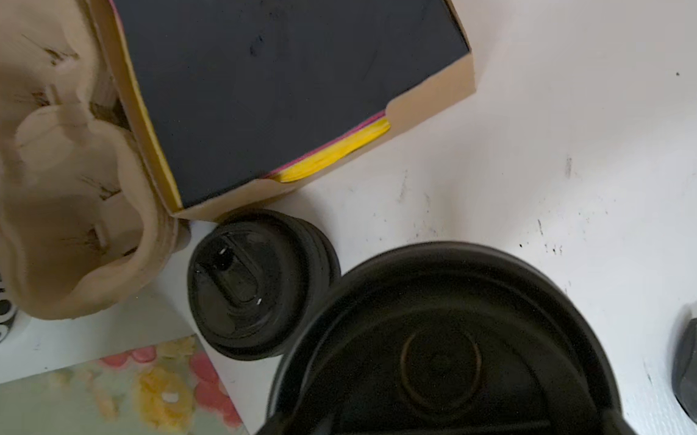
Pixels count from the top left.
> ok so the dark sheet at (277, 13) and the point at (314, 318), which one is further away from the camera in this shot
the dark sheet at (277, 13)
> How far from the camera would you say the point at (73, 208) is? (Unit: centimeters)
34 cm
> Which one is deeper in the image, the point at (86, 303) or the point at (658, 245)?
the point at (86, 303)
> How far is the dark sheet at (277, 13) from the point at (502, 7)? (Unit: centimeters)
16 cm
